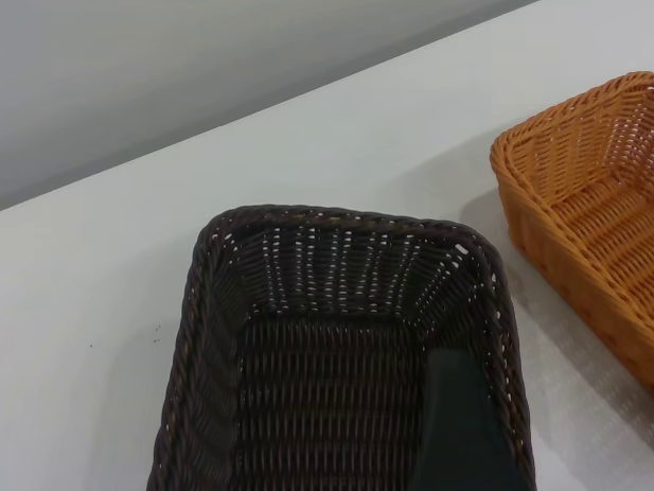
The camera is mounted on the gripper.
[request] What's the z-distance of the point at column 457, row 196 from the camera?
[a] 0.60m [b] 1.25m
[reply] a
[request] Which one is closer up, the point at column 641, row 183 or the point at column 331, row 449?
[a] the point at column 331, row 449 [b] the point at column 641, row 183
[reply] a
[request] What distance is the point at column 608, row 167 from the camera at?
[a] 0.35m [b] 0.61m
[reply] b
